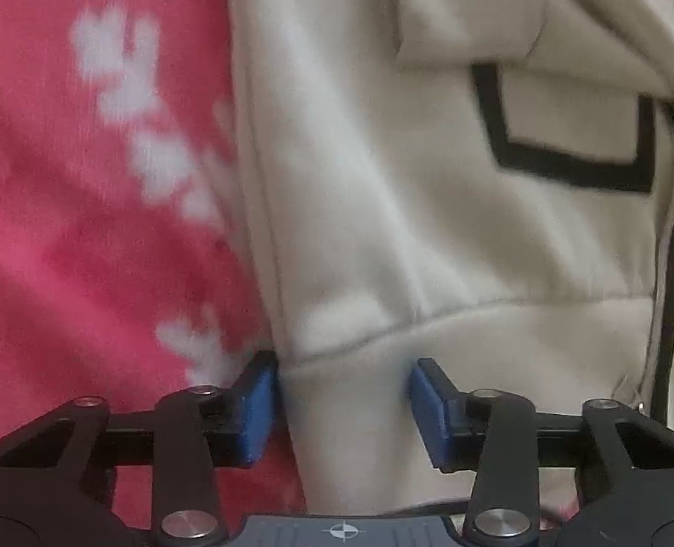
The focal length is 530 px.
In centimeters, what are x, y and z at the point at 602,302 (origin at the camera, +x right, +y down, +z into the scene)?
(11.2, 1.3, 20.6)

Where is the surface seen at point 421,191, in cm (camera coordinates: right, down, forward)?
(2.7, -2.6, 16.8)

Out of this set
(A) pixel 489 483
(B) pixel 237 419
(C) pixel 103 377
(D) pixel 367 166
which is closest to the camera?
(A) pixel 489 483

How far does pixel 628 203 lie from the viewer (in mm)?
217

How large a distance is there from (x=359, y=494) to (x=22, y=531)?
108 millimetres

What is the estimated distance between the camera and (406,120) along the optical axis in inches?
6.50

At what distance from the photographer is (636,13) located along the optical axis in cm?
18.2

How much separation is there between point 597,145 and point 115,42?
0.627 ft

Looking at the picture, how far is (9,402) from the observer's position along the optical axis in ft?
0.38

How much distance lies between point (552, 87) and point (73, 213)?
7.07 inches

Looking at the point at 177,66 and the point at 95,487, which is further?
the point at 177,66

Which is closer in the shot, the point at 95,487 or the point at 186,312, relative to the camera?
the point at 95,487

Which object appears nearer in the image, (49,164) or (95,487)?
(95,487)

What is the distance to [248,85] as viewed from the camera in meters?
0.14

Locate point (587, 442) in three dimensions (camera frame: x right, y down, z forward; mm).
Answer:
(44, 31, 85)

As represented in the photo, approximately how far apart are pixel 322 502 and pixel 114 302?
0.08 metres

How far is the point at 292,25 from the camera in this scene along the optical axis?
0.460 feet

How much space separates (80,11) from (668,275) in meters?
0.28

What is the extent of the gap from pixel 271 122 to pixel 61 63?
6.0 cm

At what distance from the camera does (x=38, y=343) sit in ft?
0.39

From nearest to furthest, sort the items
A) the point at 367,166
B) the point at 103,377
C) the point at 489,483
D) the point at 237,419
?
the point at 489,483 → the point at 237,419 → the point at 103,377 → the point at 367,166

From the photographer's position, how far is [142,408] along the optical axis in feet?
0.43

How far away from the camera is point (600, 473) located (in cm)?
7.4
